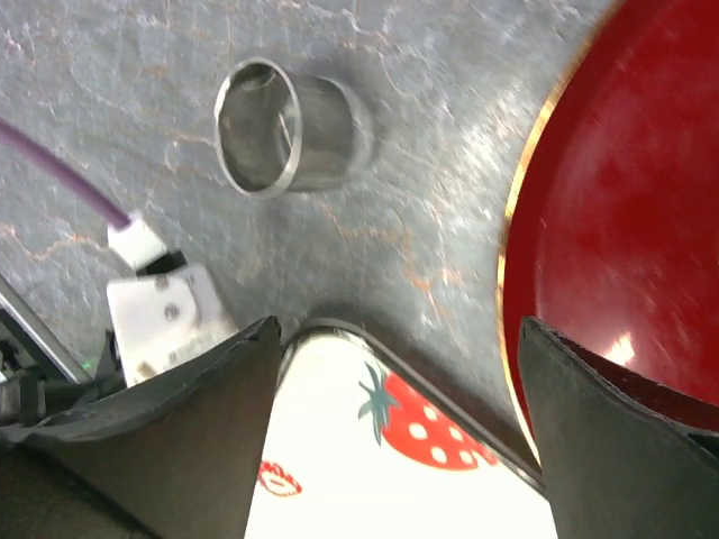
Q: Less than 2in between the lens and the point at 684,44?
A: nope
Q: Less than 4in between the lens and the point at 583,283?
A: nope
Q: Less than 13in between the lens and the point at 654,323?
A: yep
Q: Less than 4in between the lens and the point at 566,291?
A: nope
Q: Less than 1in between the lens and the point at 657,506?
A: nope
Q: Less than 8.8in between the lens and the point at 233,487?
A: yep
